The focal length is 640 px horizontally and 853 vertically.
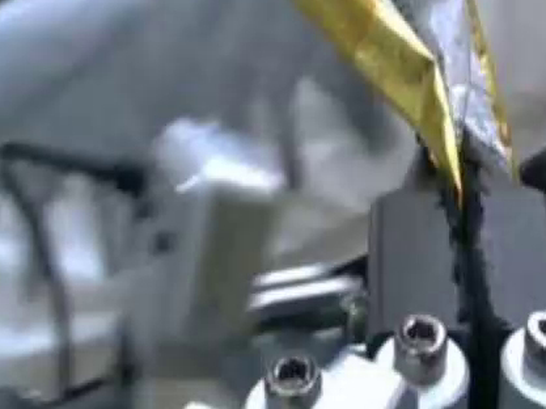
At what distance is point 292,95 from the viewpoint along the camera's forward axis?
62.1cm

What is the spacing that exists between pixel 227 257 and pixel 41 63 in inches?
19.41

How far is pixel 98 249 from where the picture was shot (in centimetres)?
64.2

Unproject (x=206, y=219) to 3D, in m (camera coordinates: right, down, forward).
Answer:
(-0.018, 0.003, 0.194)

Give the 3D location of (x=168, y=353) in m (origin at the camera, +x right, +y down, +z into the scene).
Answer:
(-0.030, 0.034, 0.203)

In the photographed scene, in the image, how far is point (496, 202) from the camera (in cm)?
12.0

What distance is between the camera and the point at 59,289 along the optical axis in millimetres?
650

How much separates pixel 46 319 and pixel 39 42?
19.6cm

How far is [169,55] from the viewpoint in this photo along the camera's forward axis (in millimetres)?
623

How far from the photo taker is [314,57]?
61.5cm

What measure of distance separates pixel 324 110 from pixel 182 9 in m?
0.150

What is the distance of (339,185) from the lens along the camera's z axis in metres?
0.644

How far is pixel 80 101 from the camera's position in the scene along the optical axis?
0.631 meters

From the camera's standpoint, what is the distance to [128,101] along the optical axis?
0.627 meters

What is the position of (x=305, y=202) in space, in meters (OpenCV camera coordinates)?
(0.035, -0.002, 0.644)

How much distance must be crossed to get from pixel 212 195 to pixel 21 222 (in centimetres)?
49.9
